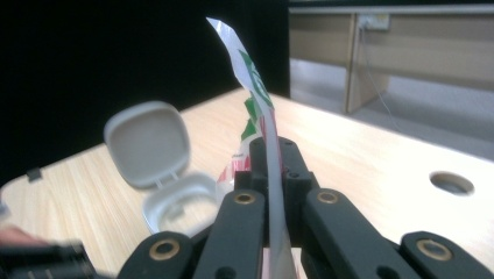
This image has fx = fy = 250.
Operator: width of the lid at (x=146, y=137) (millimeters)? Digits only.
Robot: 72
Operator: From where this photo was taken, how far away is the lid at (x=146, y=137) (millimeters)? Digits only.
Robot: 237
